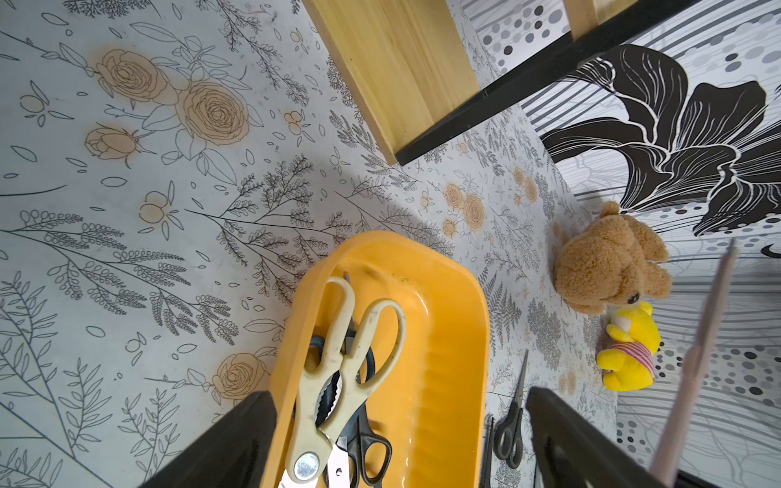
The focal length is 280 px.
What's the fingertip-to-target distance if the target is the orange storage box at (427, 405)?
The fingertips are 18.2 cm from the orange storage box at (427, 405).
